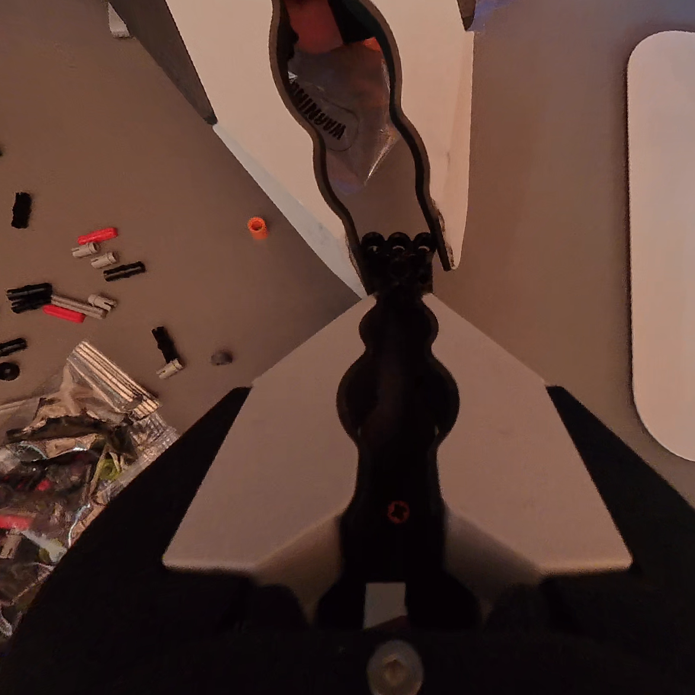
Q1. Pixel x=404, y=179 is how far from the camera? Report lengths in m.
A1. In camera coordinates, pixel x=404, y=179 has a depth of 0.230 m.

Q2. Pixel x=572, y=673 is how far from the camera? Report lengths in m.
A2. In camera coordinates, pixel x=572, y=673 has a depth of 0.047 m.

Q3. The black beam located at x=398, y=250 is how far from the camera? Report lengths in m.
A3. In camera coordinates, the black beam located at x=398, y=250 has a depth of 0.149 m.

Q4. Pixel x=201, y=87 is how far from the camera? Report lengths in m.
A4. In camera coordinates, pixel x=201, y=87 has a depth of 0.127 m.

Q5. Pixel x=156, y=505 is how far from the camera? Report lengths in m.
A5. In camera coordinates, pixel x=156, y=505 has a depth of 0.075 m.

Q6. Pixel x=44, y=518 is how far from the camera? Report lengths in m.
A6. In camera coordinates, pixel x=44, y=518 has a depth of 0.196 m.

